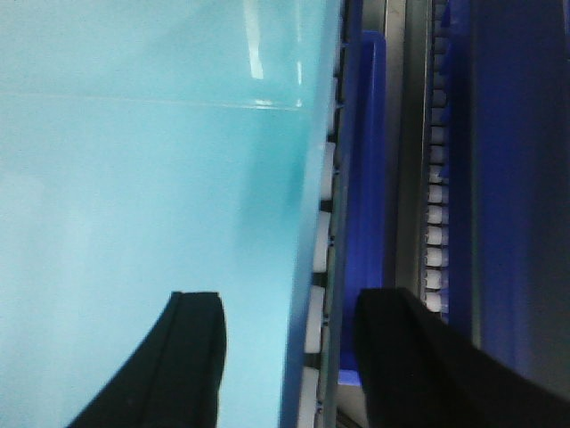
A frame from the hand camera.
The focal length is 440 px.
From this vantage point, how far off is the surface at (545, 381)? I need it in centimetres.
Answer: I'd say 17.7 cm.
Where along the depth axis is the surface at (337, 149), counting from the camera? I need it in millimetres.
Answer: 218 mm from the camera.
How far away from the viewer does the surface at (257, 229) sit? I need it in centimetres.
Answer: Approximately 21.0 cm.
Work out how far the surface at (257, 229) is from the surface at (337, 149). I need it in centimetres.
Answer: 5.6 cm
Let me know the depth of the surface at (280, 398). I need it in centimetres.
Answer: I'd estimate 21.7 cm.
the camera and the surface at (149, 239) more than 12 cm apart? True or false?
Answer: True
